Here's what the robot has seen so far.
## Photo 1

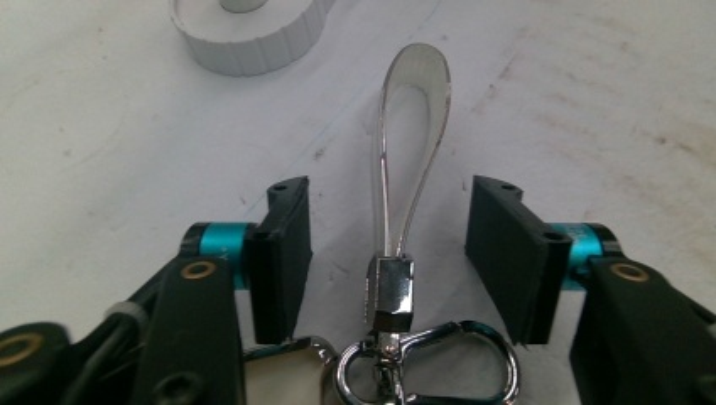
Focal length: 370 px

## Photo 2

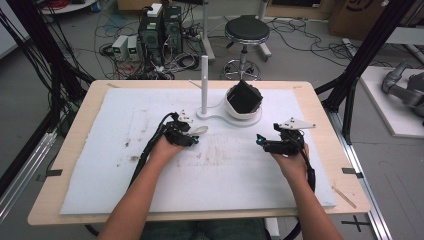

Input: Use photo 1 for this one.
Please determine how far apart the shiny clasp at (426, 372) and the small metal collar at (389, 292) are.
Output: 29 millimeters
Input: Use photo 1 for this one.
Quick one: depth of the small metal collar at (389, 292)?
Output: 83 millimeters
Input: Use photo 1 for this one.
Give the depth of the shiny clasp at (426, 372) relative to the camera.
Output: 95 millimeters
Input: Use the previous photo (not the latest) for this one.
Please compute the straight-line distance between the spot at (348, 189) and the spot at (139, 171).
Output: 74 millimeters
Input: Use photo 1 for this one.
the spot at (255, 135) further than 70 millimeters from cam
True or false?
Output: True
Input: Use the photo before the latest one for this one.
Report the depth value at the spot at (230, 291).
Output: 62 millimeters
